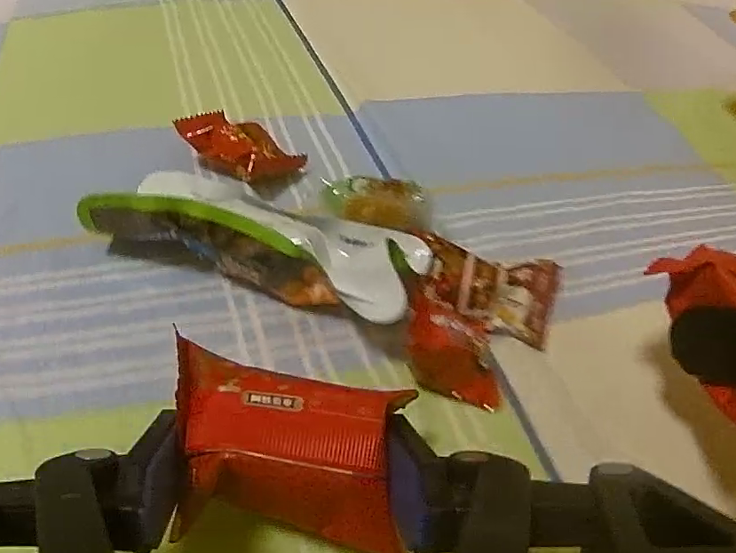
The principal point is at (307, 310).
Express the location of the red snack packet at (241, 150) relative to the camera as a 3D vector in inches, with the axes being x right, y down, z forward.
(-0.7, -1.8, 10.2)
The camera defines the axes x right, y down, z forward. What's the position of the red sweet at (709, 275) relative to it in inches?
(4.6, 0.1, 6.1)
